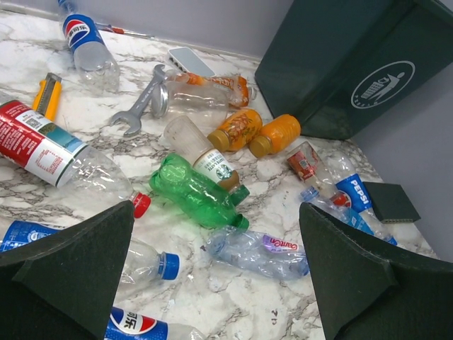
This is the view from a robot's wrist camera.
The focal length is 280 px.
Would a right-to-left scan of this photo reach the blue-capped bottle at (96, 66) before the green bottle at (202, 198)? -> no
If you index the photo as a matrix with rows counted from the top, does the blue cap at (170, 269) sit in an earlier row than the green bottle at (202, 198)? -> no
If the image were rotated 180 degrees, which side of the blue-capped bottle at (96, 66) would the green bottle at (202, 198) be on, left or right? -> left
